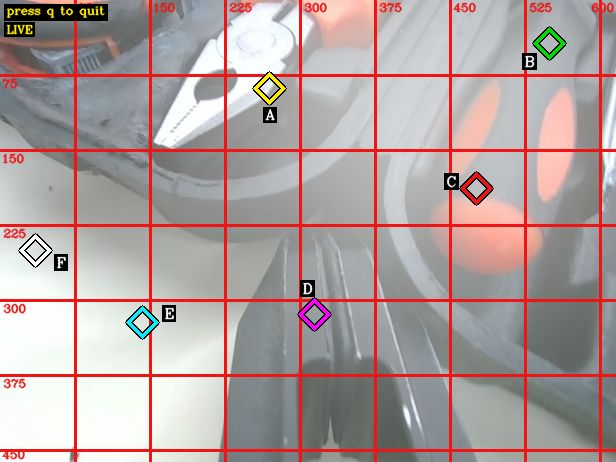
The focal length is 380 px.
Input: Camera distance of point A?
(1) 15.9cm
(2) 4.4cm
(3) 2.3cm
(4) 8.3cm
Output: (4) 8.3cm
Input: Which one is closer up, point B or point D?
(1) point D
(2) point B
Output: (1) point D
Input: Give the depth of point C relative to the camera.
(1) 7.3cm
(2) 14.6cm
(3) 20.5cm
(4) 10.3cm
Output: (1) 7.3cm
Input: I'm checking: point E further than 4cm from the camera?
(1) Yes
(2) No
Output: (1) Yes
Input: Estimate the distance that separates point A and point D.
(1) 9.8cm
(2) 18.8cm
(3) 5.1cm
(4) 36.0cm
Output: (3) 5.1cm
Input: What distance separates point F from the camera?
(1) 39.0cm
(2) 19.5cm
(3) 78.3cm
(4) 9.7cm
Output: (4) 9.7cm
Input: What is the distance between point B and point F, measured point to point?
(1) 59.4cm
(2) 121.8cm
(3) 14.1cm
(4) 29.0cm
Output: (3) 14.1cm
